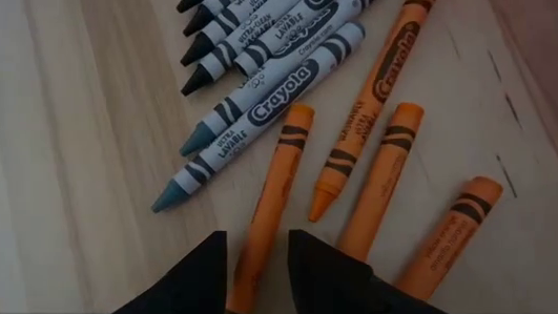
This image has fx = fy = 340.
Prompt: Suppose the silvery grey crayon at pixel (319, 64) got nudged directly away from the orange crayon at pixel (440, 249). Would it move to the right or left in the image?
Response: left

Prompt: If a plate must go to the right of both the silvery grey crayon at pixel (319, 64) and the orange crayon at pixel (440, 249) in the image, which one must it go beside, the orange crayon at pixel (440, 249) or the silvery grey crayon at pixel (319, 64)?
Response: the orange crayon

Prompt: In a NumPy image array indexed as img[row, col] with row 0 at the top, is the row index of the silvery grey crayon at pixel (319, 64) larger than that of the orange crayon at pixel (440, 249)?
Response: no

